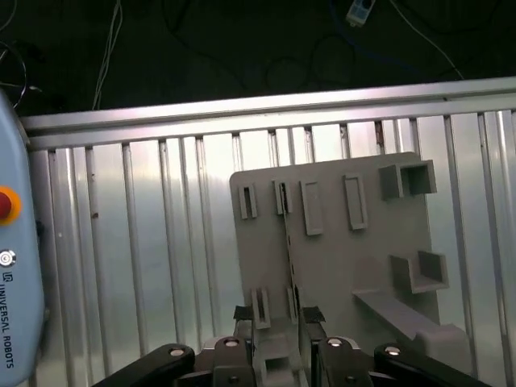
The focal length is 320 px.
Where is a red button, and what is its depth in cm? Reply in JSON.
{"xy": [6, 205], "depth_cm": 28.8}
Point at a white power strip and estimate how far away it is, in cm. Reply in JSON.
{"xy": [363, 14], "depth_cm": 118.7}
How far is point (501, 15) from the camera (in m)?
1.23
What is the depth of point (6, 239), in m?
0.30
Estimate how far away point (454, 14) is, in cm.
122.5
